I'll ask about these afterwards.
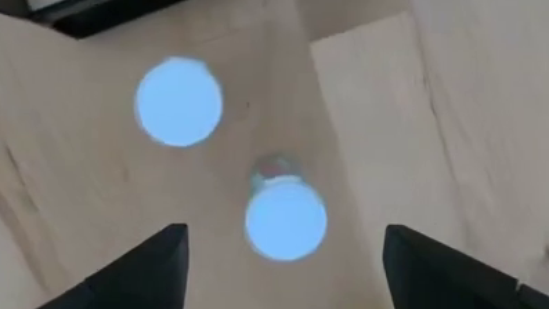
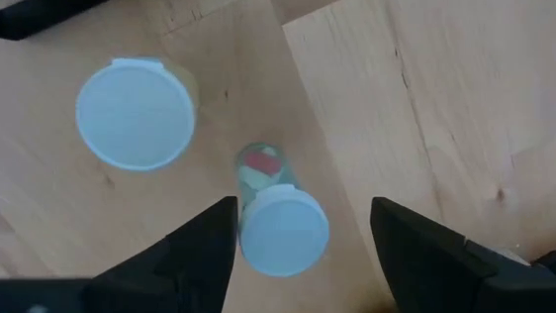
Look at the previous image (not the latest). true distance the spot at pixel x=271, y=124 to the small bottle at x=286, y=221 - 2.6 inches
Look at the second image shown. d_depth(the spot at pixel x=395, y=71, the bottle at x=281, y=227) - 2.2 inches
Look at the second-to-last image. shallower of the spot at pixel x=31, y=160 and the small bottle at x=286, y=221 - the small bottle at x=286, y=221
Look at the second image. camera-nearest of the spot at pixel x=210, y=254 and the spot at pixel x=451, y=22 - the spot at pixel x=210, y=254
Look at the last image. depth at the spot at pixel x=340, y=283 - 6.9 inches
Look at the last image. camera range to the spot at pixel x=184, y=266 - 2.4 inches
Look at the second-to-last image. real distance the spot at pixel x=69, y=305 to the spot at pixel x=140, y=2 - 6.0 inches
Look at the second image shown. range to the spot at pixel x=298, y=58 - 5.3 inches
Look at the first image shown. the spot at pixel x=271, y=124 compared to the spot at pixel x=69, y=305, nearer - the spot at pixel x=69, y=305
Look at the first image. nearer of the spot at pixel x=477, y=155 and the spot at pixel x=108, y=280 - the spot at pixel x=108, y=280
